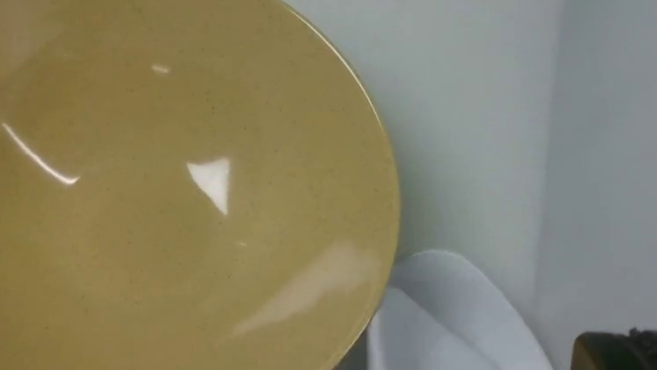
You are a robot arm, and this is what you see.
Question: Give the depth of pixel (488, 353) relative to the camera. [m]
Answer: around 0.423 metres

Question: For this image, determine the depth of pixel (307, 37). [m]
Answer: around 0.380 metres

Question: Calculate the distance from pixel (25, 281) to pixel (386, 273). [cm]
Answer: around 16.2 centimetres

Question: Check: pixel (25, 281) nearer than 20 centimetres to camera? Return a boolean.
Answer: false

